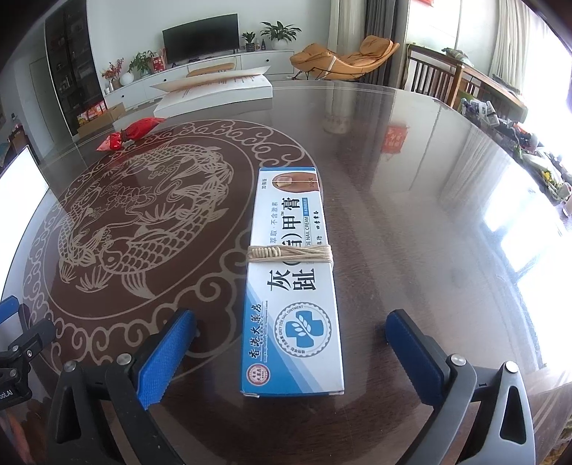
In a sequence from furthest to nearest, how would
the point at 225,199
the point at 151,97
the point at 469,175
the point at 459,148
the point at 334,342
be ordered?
the point at 151,97 → the point at 459,148 → the point at 469,175 → the point at 225,199 → the point at 334,342

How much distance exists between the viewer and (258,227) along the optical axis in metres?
0.121

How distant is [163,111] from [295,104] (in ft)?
0.719

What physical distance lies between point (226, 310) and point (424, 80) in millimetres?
2348

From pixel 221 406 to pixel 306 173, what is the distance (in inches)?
5.93

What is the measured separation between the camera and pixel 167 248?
0.143m

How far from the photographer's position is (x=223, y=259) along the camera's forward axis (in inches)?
5.38

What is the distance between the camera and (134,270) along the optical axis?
131 millimetres

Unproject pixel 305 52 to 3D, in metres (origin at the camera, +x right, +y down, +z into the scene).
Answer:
(0.172, -1.694, 1.617)

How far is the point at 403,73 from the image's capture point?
5.365 feet

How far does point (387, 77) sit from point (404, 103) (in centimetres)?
221.7

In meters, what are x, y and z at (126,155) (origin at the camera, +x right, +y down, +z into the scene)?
(-0.218, -0.108, 0.241)

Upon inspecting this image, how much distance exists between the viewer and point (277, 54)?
200.8cm

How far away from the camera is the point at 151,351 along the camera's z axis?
6.7 centimetres

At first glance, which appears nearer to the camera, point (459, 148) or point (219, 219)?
point (219, 219)

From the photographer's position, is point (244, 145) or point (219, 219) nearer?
point (219, 219)

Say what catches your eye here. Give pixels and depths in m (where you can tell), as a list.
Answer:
- long white-and-blue ointment box [293, 287]: 0.099 m
- dark glass table [414, 214]

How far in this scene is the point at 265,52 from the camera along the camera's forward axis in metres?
1.966
